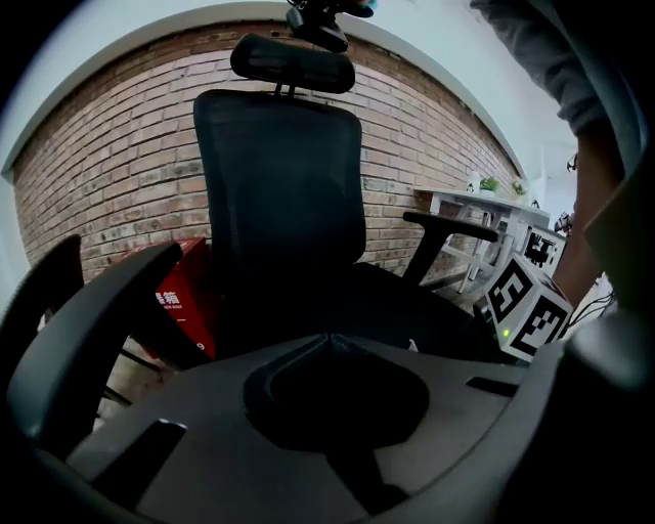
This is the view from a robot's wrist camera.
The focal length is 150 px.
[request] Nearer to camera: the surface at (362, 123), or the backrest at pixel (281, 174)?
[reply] The backrest at pixel (281, 174)
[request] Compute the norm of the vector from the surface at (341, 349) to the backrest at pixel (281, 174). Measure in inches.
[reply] 16.4 inches
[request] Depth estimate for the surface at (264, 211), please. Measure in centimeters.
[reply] 35.9 centimeters
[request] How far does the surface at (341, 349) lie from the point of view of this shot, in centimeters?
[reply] 8.9 centimeters
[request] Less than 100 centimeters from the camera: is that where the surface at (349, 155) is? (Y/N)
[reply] Y
